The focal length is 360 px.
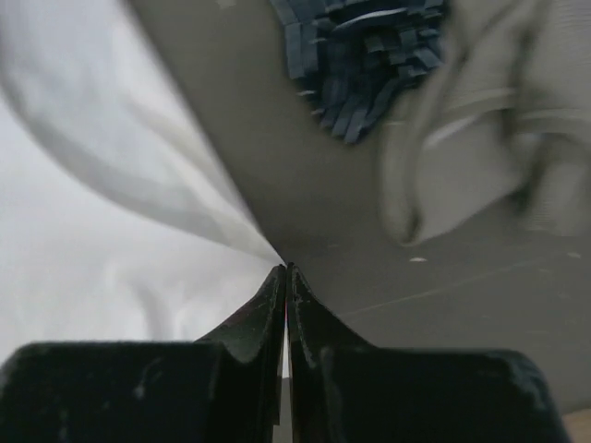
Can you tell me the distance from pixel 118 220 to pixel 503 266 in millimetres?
217

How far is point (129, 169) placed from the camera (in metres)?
0.163

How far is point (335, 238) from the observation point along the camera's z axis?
0.192 meters

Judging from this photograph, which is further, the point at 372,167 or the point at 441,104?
the point at 372,167

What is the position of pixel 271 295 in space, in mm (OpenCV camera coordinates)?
(-7, 21, 107)

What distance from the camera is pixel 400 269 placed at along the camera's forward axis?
0.677ft

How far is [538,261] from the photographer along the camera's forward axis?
22.2cm

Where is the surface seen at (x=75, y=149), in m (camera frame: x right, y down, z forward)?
(-0.096, -0.033, 0.156)

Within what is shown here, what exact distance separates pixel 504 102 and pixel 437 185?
0.044 metres

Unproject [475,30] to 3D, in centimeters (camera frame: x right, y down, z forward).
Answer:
(6.8, -7.3, 13.5)

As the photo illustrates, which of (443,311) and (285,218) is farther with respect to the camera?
(443,311)

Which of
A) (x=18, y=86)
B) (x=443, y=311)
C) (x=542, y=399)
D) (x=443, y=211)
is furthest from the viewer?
(x=443, y=311)

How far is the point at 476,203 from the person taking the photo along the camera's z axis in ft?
0.594

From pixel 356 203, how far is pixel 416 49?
0.076 m

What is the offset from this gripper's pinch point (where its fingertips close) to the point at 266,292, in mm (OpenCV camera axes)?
(-5, 0, -39)

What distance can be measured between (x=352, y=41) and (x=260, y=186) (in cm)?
7.6

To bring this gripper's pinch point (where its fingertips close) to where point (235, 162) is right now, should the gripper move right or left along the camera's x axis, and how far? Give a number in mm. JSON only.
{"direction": "left", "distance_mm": 25}

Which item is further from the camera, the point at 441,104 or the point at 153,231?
the point at 153,231

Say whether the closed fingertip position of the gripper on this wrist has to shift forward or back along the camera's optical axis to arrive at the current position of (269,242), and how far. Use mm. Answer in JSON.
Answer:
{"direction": "forward", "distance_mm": 37}

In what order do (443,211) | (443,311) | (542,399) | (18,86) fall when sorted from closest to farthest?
1. (542,399)
2. (18,86)
3. (443,211)
4. (443,311)

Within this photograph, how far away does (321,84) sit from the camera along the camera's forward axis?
151mm

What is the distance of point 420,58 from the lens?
0.465ft

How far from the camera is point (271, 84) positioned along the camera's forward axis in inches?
6.33

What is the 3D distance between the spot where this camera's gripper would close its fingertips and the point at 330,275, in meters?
0.056

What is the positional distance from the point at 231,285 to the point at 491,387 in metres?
0.168

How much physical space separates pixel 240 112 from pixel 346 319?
0.425 feet

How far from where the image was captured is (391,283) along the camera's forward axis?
0.208 metres
